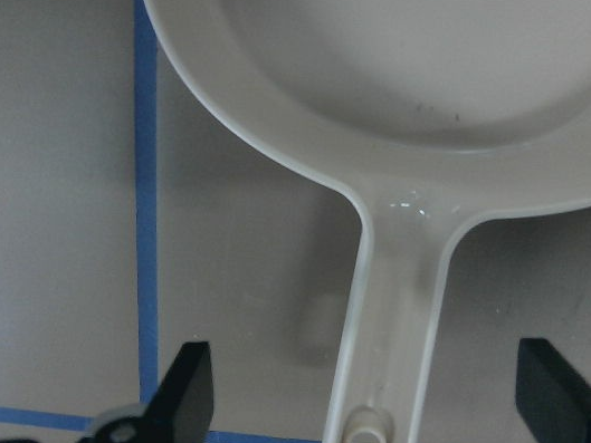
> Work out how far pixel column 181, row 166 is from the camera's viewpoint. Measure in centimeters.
24.4
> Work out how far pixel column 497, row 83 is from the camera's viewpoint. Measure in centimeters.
21.6
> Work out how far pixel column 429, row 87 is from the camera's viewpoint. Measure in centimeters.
21.9
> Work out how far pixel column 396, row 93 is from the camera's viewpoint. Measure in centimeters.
22.1
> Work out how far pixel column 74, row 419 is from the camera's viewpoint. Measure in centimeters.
28.9
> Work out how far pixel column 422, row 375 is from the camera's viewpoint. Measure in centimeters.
18.9
